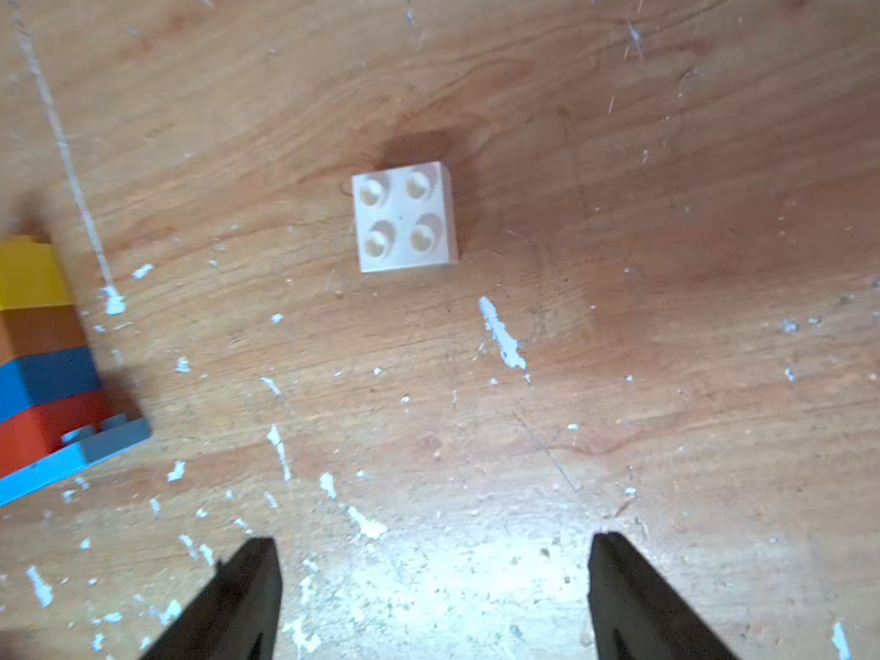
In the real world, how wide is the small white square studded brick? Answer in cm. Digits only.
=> 3.4
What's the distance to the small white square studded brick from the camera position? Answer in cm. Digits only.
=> 15.8
